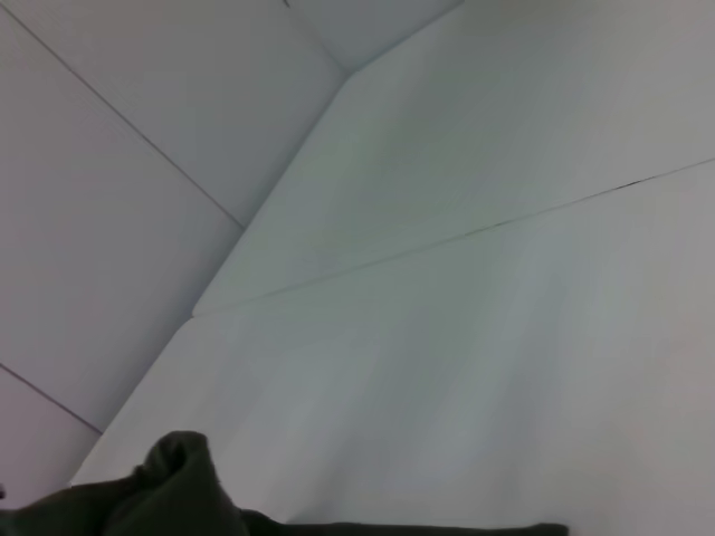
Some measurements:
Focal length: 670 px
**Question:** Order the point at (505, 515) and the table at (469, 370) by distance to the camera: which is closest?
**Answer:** The point at (505, 515)

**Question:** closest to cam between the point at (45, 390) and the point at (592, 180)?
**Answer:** The point at (592, 180)

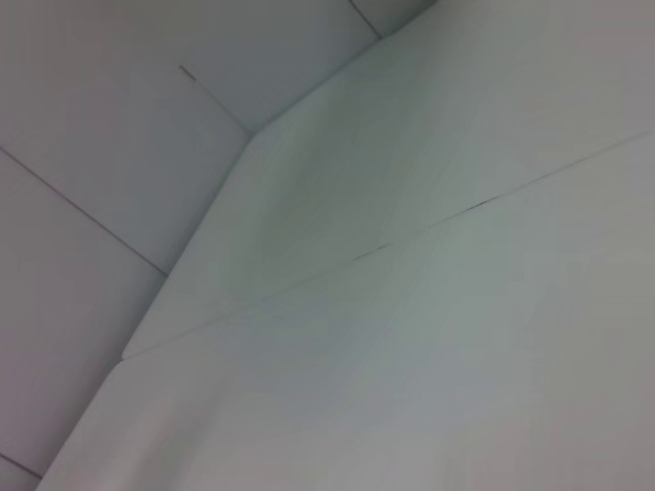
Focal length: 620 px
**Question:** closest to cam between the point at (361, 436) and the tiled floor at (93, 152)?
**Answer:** The point at (361, 436)

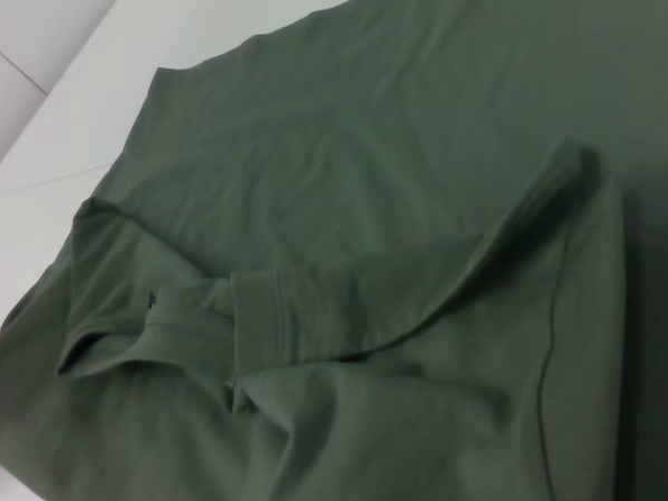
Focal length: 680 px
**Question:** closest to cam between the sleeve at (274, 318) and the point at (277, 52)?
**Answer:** The sleeve at (274, 318)

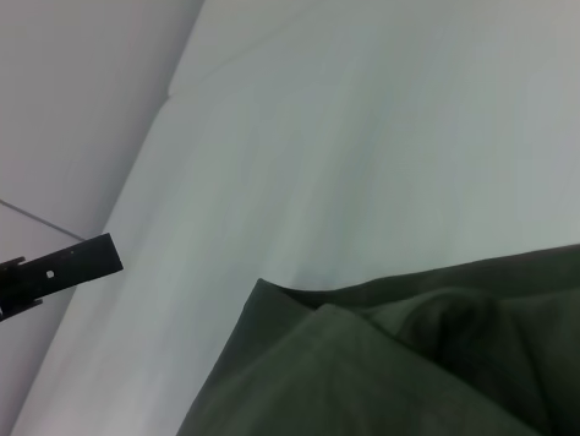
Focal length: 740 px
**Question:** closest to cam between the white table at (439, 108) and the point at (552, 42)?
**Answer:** The point at (552, 42)

